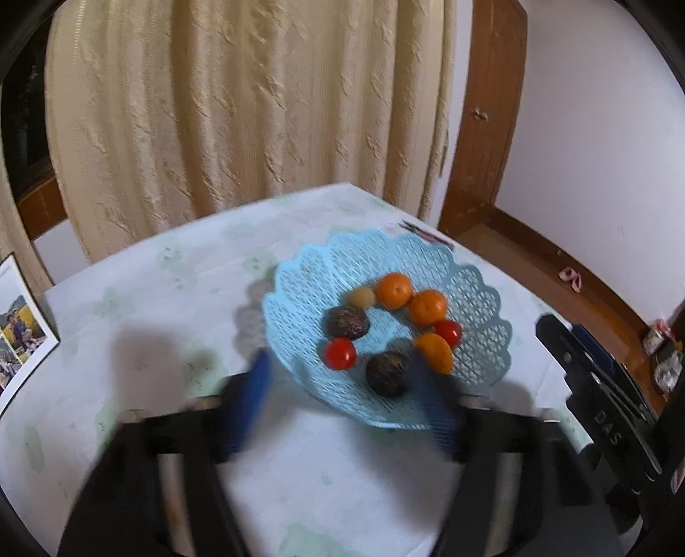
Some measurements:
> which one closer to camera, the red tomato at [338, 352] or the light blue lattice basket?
the red tomato
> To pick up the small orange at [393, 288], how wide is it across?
0.039 m
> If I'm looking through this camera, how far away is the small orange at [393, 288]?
0.257 m
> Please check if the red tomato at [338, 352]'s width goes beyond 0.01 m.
yes
